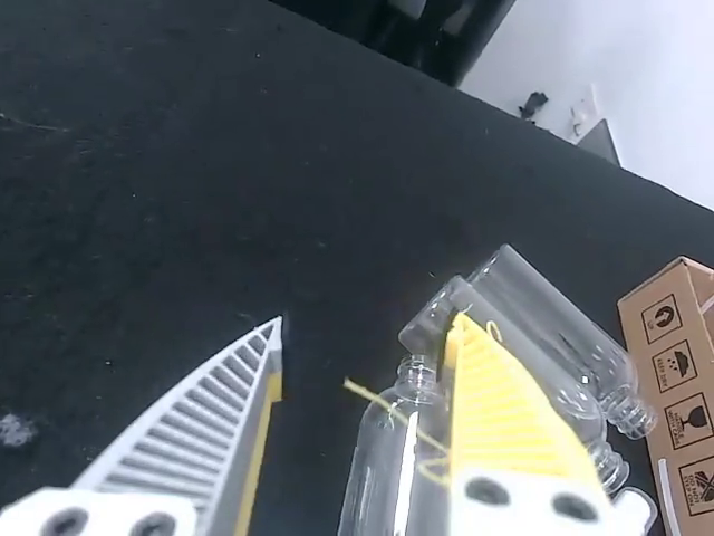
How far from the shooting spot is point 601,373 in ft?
0.810

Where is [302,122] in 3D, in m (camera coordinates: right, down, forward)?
(-0.027, -0.092, 0.336)

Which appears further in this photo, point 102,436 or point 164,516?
point 102,436

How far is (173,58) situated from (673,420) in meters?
0.358

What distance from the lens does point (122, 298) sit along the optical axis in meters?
0.219

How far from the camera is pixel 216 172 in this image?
0.927 ft

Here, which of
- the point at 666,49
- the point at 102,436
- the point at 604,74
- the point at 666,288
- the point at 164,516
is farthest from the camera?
the point at 604,74

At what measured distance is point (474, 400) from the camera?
103 millimetres

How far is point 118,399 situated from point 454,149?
0.285 m

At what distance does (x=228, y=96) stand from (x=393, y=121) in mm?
120

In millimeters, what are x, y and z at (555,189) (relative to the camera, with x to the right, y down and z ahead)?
(163, -55, 392)

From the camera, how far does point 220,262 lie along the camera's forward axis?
0.811ft

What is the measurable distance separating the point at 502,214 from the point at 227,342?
0.711 ft

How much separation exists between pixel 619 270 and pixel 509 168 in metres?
0.107

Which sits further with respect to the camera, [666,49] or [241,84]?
[666,49]

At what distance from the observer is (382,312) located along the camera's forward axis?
0.263m

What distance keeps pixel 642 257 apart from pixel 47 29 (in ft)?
1.403

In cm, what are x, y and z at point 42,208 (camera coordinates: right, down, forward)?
(-13.7, -2.4, 23.2)

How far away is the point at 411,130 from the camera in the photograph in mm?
373

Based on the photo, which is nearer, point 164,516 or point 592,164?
point 164,516

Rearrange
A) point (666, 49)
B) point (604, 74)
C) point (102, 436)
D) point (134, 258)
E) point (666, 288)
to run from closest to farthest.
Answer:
point (102, 436) < point (134, 258) < point (666, 288) < point (666, 49) < point (604, 74)

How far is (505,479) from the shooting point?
7.8 cm

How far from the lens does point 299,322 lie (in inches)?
9.53
